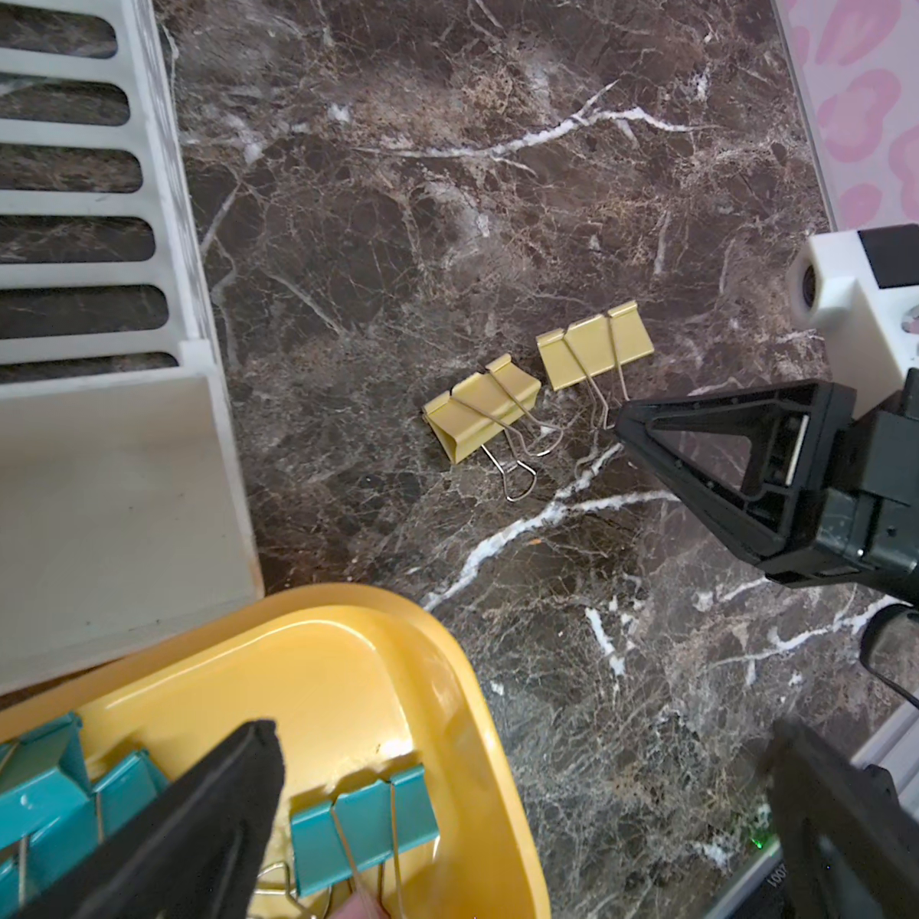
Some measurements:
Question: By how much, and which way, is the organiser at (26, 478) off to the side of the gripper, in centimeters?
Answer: left: 16.2 cm

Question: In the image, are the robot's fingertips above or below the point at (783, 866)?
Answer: above

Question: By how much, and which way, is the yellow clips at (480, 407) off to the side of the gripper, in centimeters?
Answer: left: 1.8 cm

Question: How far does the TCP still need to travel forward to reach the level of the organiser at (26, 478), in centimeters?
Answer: 8.6 cm

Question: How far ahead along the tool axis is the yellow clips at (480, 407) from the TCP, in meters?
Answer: 0.152 m

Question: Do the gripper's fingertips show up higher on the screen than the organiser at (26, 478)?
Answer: no

